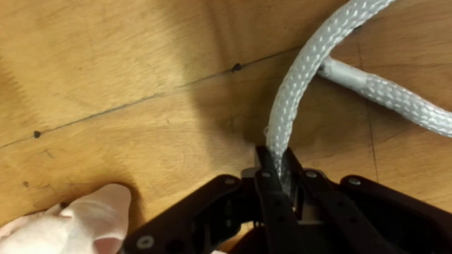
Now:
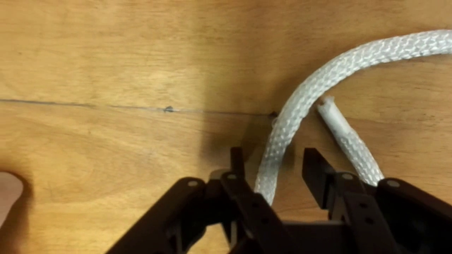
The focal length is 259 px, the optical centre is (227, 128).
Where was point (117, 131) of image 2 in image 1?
[193, 110]
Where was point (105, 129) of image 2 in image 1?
[181, 113]
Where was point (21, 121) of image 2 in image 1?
[105, 132]
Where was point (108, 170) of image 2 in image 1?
[198, 151]
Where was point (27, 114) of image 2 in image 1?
[108, 124]
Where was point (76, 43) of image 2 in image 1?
[124, 35]
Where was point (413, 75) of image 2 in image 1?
out of view
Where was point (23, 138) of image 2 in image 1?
[113, 148]
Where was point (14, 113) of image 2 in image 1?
[97, 127]
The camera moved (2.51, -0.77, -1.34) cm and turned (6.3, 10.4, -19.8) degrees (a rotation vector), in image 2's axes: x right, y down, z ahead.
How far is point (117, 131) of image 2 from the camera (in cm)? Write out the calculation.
Match in image 1: (193, 110)
Lens distortion: small
Corrected for the turn = (193, 110) rotated by (-6.3, -10.4, 19.8) degrees = (148, 119)
Parallax in x = 148 - 117 = 31 px
Pixels from centre = 148 - 227 = -79 px
Depth = (focal length * move right - pixels from centre * move ahead) / parallax = (259 * 2.51 - (-79) * (-1.34)) / 31 = (650.09 - 105.86) / 31 = 544.23 / 31 = 17.6 cm
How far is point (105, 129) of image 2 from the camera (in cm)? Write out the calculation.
Match in image 1: (181, 113)
Lens distortion: small
Corrected for the turn = (181, 113) rotated by (-6.3, -10.4, 19.8) degrees = (135, 117)
Parallax in x = 135 - 105 = 30 px
Pixels from centre = 135 - 227 = -92 px
Depth = (focal length * move right - pixels from centre * move ahead) / parallax = (259 * 2.51 - (-92) * (-1.34)) / 30 = (650.09 - 123.28) / 30 = 526.81 / 30 = 17.6 cm
